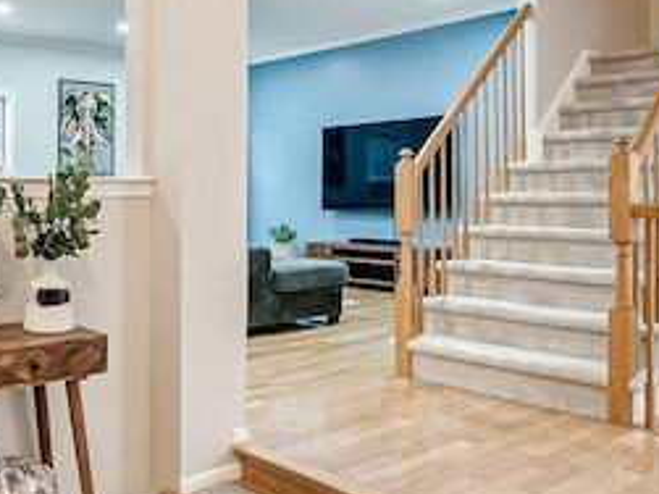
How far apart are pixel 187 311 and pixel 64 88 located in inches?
235

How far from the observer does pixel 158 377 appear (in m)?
2.84

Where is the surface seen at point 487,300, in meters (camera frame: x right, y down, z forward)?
(0.82, 0.28, 4.60)

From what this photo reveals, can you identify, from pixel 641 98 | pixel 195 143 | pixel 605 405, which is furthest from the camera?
pixel 641 98

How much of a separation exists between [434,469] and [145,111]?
66.0 inches

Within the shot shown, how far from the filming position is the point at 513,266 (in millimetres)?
4595

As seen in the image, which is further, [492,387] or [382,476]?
[492,387]

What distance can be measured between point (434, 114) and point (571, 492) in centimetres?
542

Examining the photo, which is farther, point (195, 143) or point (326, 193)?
point (326, 193)

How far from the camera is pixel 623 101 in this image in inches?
217

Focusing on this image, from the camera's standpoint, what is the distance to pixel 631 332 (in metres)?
3.67

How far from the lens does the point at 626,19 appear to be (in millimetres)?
6317

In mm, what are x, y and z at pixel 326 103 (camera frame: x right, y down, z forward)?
(-87, -1645, 8767)

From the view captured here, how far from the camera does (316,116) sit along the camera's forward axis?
889 cm

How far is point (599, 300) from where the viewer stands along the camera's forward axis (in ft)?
14.1

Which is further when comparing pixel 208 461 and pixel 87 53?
pixel 87 53

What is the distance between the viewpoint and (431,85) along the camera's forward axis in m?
7.86

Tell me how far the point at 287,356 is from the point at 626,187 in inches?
83.5

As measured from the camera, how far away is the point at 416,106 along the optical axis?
7.98 m

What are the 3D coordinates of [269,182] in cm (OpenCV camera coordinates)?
(-80, -81, 949)

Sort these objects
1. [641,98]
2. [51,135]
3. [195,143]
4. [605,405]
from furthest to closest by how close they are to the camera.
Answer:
[51,135]
[641,98]
[605,405]
[195,143]

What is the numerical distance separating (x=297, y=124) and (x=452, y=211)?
4.14 meters

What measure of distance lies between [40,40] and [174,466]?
606 centimetres
